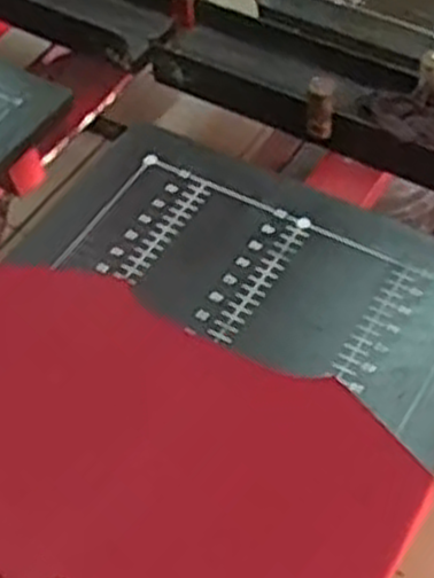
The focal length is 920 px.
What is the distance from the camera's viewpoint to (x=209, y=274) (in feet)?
2.507

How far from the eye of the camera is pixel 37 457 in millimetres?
681

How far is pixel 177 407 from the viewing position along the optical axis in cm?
69.8

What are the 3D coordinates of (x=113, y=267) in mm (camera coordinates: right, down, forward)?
(-86, -17, 784)

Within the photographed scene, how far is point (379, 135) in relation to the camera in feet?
2.742

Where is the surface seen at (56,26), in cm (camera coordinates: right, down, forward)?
(-19.1, -31.6, 114.0)

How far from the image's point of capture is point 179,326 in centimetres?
74.3

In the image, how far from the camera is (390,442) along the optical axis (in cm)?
65.1

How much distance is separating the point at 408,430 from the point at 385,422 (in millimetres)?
18

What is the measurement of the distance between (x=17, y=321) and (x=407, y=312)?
12.22 inches

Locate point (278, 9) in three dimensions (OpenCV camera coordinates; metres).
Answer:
(0.067, -0.299, 0.988)

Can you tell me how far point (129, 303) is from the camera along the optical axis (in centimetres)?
76.1

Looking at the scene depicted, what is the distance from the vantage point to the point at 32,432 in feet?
2.277

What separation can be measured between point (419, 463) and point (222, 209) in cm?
29.6

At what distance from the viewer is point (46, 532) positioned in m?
0.646
